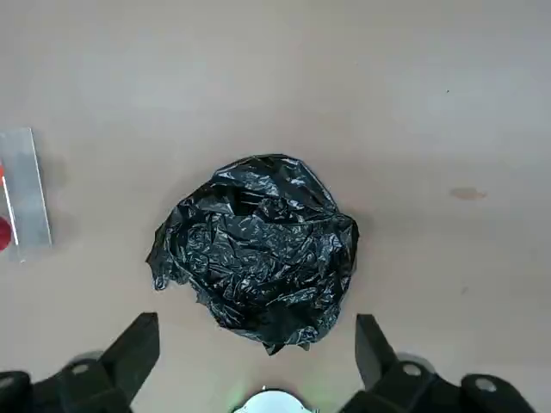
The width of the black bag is 337 millimetres.
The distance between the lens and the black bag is 637 millimetres.
